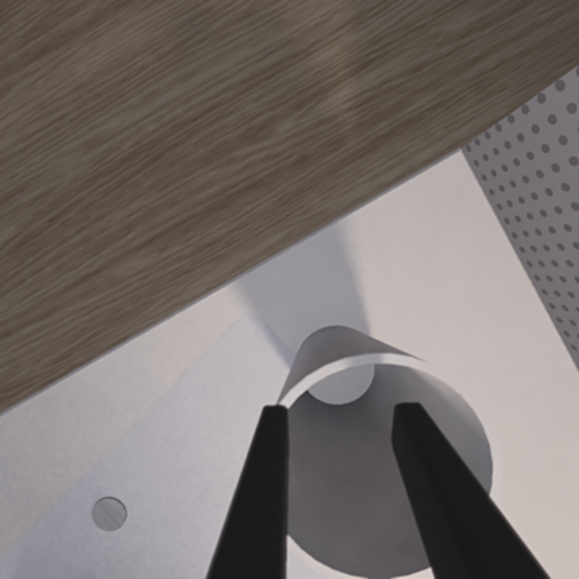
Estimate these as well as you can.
1. I need the depth offset of the coin @ x=109, y=514 relative to the cup @ x=356, y=455, please. Tell me briefly.
Roughly 5.9 cm farther from the camera.
2. how far between the surface at x=1, y=390 and the coin @ x=109, y=514
Tell me briefly.
Close to 119.1 cm.
3. Tell me how far it is between the cup @ x=356, y=455 and the surface at x=22, y=248. Tell me briefly.
About 125.6 cm.
4. What distance is the surface at x=560, y=361 from the camera at? Answer in a sentence.
It's roughly 21.2 cm from the lens.
5. Depth order question: does the surface at x=1, y=390 come after the surface at x=3, y=575 going away from the camera?
yes
